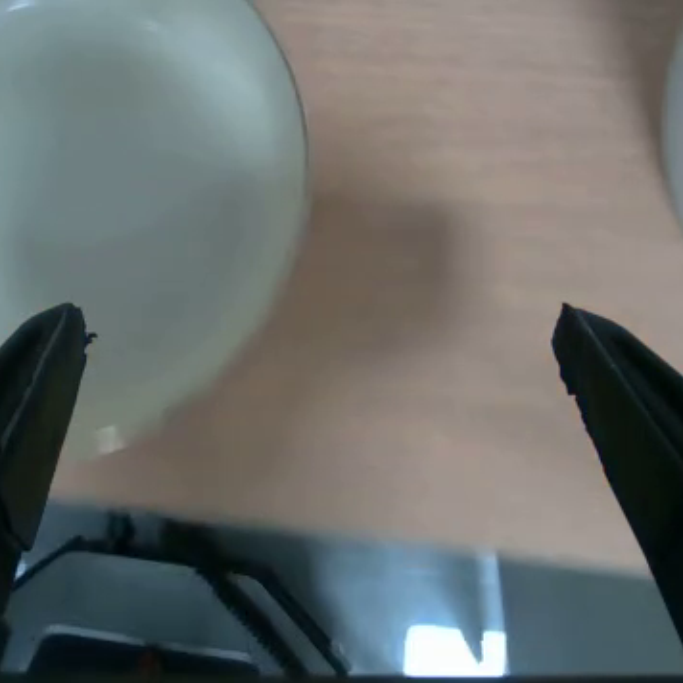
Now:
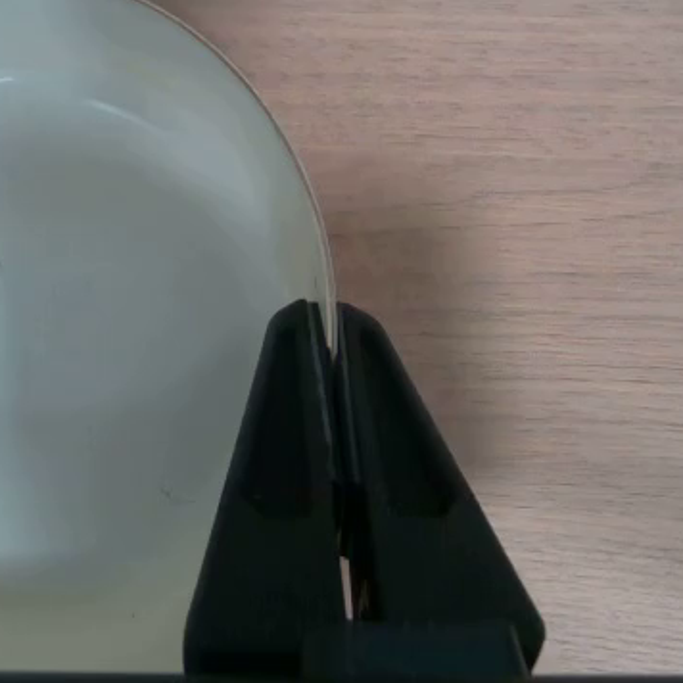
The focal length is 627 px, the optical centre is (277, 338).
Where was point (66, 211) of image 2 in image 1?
[91, 144]
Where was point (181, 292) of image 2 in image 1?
[177, 208]
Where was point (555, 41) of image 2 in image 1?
[468, 33]
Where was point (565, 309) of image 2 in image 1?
[465, 229]
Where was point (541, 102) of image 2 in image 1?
[455, 77]
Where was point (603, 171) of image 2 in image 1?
[498, 130]
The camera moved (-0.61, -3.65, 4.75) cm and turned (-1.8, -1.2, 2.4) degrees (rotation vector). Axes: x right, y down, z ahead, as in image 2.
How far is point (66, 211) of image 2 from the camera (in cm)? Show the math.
Same point in image 1: (91, 144)
Lens distortion: small
Without the rotation = (91, 144) rotated by (1.8, 1.2, -2.4) degrees = (95, 131)
Shift in y = 131 − 211 = -80 px
Pixels from centre = 131 − 338 = -207 px
Depth = (focal length × move down − pixels from centre × move ahead) ÷ shift = (627 × (-3.65) − (-207) × 4.75) ÷ (-80) = (-2288.55 − (-983.25)) ÷ (-80) = -1305.3 ÷ (-80) = 16.3 cm
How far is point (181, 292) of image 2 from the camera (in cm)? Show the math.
Same point in image 1: (177, 208)
Lens distortion: small
Without the rotation = (177, 208) rotated by (1.8, 1.2, -2.4) degrees = (184, 192)
Shift in y = 192 − 292 = -100 px
Pixels from centre = 192 − 338 = -146 px
Depth = (focal length × move down − pixels from centre × move ahead) ÷ shift = (627 × (-3.65) − (-146) × 4.75) ÷ (-100) = (-2288.55 − (-693.5)) ÷ (-100) = -1595.05 ÷ (-100) = 16.0 cm
